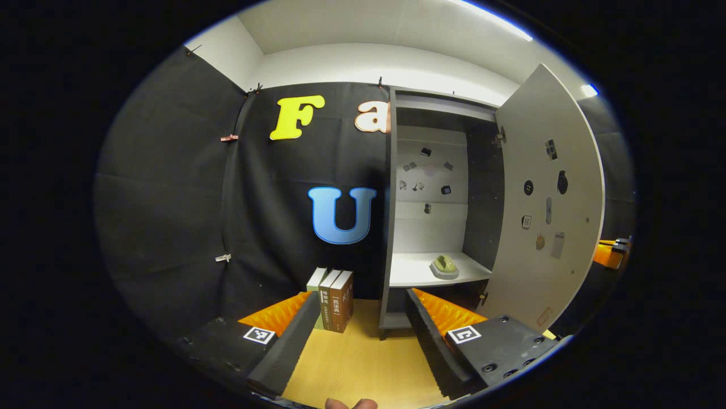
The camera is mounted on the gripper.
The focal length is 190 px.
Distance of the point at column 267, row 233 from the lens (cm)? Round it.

~83 centimetres

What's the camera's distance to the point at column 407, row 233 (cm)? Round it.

~75 centimetres

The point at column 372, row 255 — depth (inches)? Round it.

~35 inches

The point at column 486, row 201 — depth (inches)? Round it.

~22 inches

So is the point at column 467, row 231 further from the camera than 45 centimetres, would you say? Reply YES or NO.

YES

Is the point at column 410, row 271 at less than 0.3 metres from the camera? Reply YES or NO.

NO

